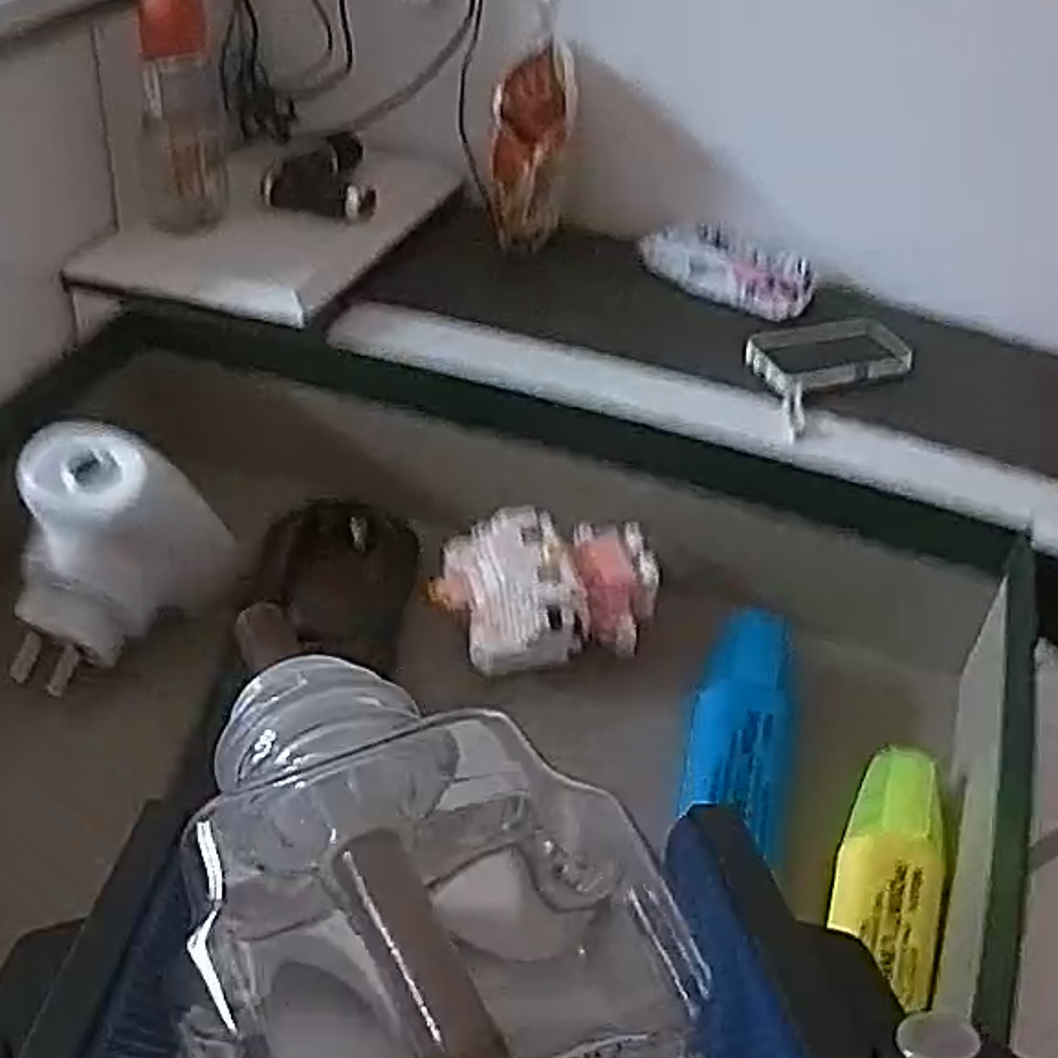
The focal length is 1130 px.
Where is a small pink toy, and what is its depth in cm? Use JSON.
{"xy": [530, 587], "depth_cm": 27.8}
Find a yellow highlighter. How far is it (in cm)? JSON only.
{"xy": [897, 868], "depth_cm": 22.5}
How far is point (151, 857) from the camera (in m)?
0.102
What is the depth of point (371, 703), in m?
0.119
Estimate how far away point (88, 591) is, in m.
0.268
